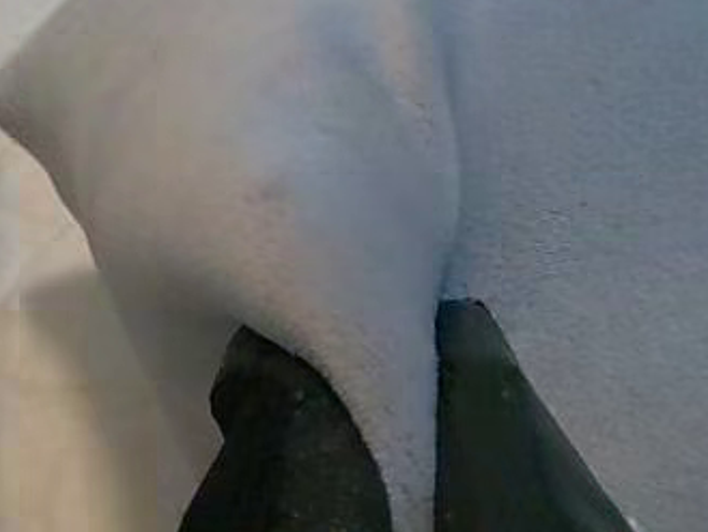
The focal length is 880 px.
I'd like to know the distance between the fabric at x=381, y=322 and the point at x=18, y=477. Report lengths in cm. Just the number.
Answer:
31.6
Let me know the depth of the fabric at x=381, y=322. Report lengths in cm. Just the number.
Answer:
7.3
Judging by depth only, is the point at x=351, y=459 nearer to the viewer than the point at x=18, y=477?
Answer:
yep
Find the depth of the point at x=319, y=5. Report lengths in cm. Just the number.
Answer:
11.1
